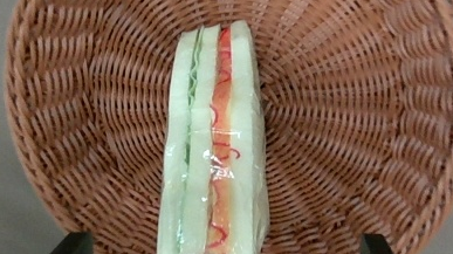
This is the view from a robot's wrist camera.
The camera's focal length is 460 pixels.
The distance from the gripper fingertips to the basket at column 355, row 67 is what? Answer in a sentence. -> The separation between the fingertips and the basket at column 355, row 67 measures 17.3 cm.
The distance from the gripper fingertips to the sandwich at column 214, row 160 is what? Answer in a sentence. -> The separation between the fingertips and the sandwich at column 214, row 160 measures 8.2 cm.
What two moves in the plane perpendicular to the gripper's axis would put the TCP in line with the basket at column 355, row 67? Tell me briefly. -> It's 7.4 cm right and 4.7 cm up.
